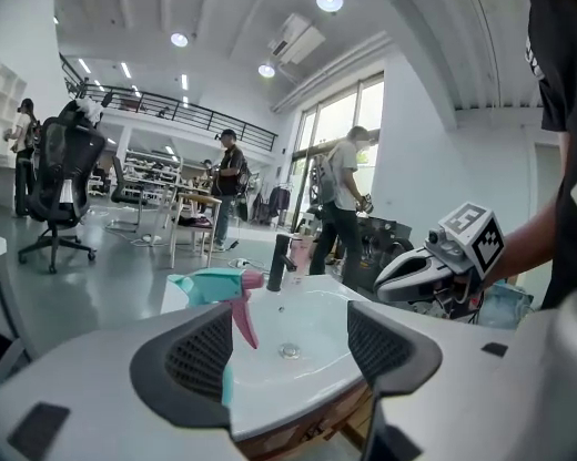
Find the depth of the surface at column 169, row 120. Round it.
roughly 173 in
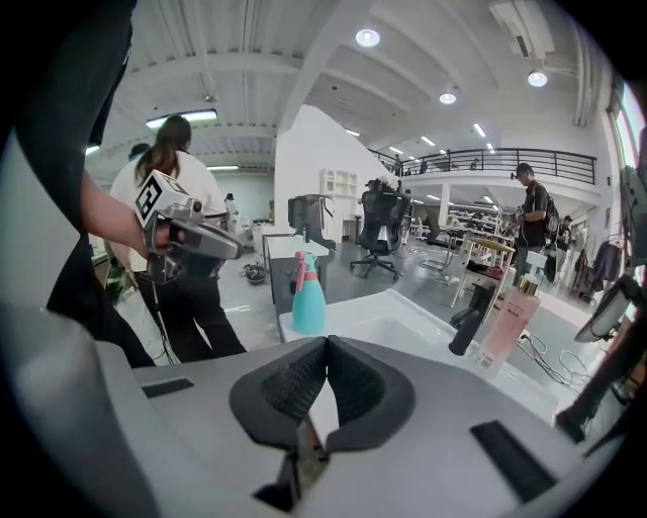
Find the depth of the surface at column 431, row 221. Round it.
roughly 91 in
